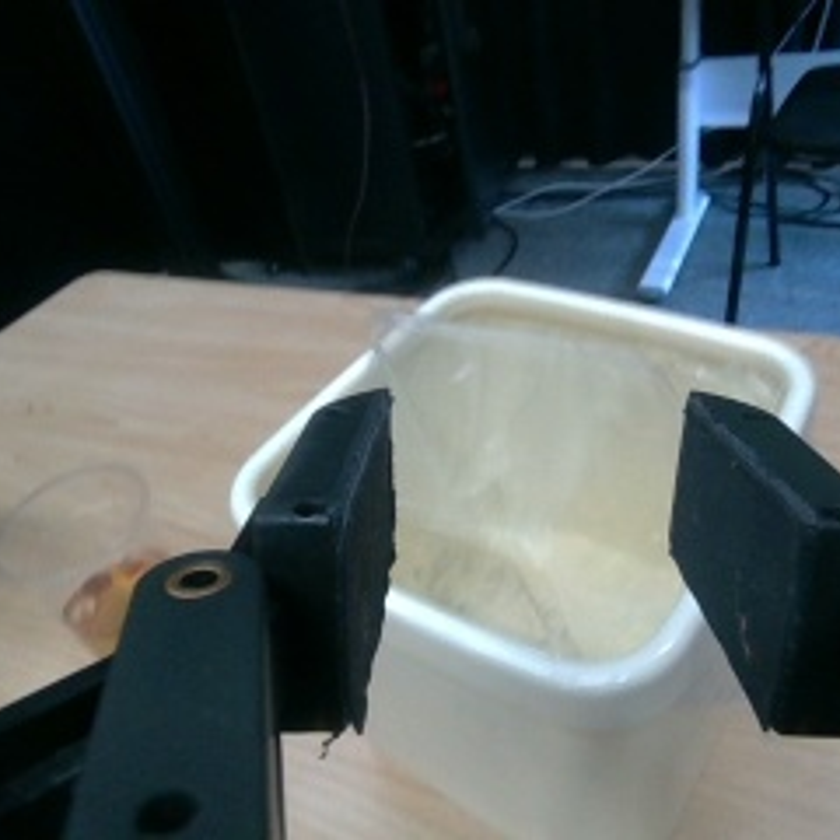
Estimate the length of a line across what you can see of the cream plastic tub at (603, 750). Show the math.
Physical size ≈ 20.4 cm
Opposite edges: (434, 786), (561, 291)
Size in pixels = √((561 - 434)² + (786 - 291)²) = 511 px
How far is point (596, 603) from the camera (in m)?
0.360
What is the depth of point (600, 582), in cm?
36.9
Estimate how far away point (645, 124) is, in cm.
214.0
